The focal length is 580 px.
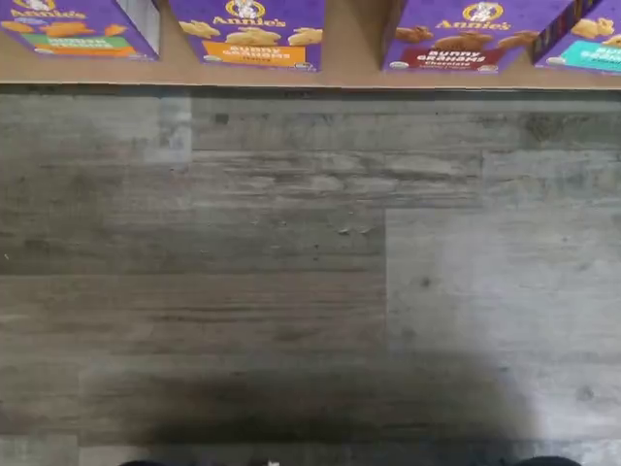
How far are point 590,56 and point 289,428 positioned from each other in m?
0.56

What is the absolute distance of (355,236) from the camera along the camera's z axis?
0.75m

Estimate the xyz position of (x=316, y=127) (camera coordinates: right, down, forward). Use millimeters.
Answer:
(-3, -149, 752)

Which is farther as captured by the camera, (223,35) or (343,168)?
(343,168)

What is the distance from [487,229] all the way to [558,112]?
0.581 feet

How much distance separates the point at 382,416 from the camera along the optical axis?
743 millimetres

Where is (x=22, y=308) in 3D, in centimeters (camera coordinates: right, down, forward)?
(-37.1, 8.1, 73.8)

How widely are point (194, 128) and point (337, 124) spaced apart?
0.18 m

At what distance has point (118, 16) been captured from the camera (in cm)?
54.7

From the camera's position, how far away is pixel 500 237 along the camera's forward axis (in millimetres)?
753

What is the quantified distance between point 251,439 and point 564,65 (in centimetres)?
58.4

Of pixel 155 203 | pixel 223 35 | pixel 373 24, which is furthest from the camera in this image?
pixel 155 203

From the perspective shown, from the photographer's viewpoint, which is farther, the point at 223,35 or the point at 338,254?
the point at 338,254

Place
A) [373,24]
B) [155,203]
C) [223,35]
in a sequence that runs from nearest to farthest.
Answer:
[223,35], [373,24], [155,203]

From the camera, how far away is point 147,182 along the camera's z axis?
0.74 m

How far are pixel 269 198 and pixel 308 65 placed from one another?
175 millimetres

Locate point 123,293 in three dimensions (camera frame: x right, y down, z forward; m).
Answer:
(-0.246, 0.063, 0.741)

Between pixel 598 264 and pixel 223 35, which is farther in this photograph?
pixel 598 264

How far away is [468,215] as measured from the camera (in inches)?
29.63

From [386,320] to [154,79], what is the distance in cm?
40.5

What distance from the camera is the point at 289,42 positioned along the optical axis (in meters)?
0.59

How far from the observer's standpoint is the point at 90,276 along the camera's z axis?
0.74 metres

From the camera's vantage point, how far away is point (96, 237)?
742 millimetres
